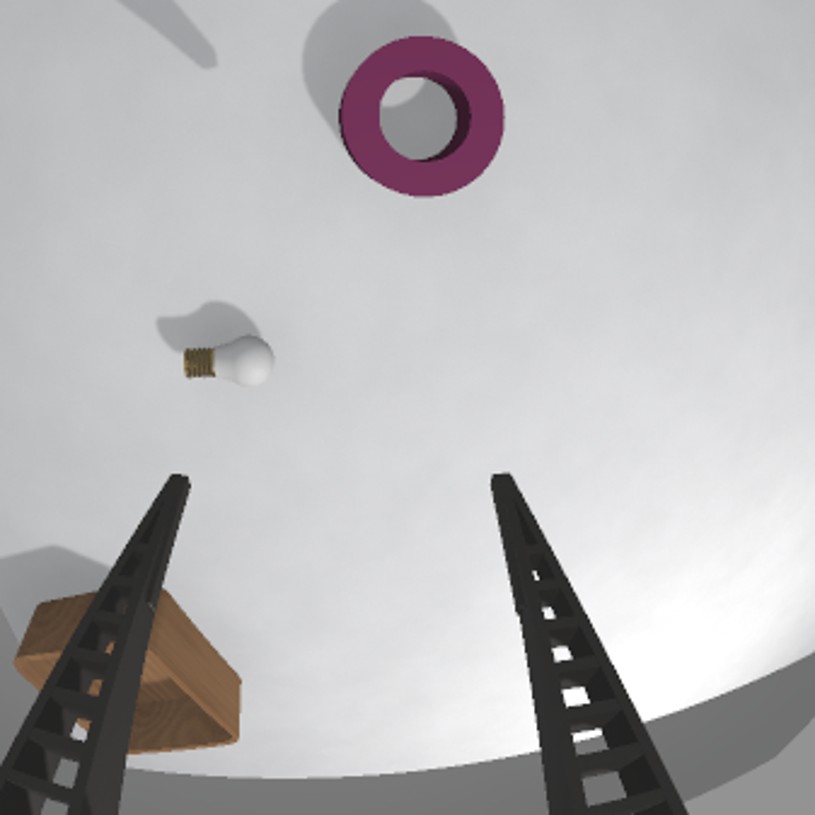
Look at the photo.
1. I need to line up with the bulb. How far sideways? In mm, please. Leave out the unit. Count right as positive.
-43
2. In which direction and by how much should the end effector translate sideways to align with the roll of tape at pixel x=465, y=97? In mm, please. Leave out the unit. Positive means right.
+42
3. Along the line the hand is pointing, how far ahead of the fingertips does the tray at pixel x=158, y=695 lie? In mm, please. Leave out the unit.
24
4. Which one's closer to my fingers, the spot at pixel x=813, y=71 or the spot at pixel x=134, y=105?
spot at pixel x=134, y=105
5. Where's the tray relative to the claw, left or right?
left
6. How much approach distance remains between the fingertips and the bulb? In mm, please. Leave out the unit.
72
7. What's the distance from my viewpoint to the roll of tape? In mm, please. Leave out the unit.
172
